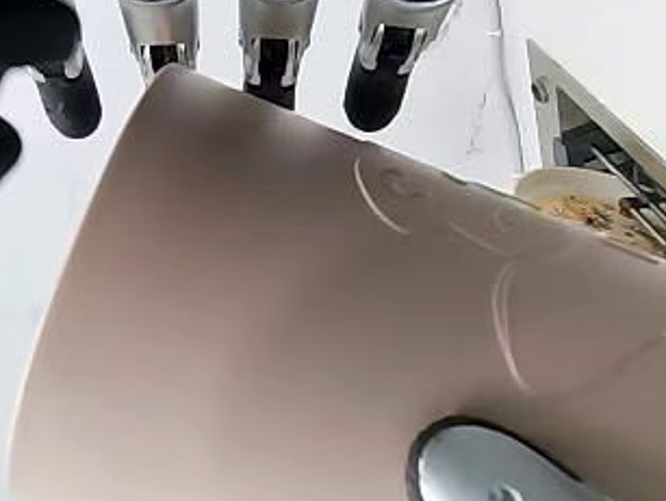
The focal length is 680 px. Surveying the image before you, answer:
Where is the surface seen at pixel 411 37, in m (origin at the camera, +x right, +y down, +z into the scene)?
(0.015, -0.043, 0.142)

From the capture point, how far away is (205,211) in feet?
0.34

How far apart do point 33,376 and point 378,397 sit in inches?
2.08

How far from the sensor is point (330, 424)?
0.11 meters

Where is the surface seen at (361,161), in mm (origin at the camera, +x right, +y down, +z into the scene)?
(4, -15, 118)

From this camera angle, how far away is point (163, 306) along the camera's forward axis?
0.10m

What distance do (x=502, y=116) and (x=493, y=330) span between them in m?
0.88

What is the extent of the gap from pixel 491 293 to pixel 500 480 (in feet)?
0.09

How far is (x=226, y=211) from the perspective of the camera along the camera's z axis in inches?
4.08

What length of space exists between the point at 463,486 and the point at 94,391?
0.177ft

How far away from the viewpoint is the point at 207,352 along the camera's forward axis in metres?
0.10

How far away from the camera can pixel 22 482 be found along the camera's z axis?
0.11 meters

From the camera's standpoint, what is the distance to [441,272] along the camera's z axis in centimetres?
11.0

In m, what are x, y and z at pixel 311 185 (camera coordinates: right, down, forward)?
(-0.004, -0.011, 0.112)

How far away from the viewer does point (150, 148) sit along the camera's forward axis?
10.3cm

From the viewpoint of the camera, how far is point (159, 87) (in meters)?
0.11

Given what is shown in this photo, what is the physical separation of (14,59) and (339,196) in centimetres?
6.2

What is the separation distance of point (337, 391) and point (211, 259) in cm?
2.8
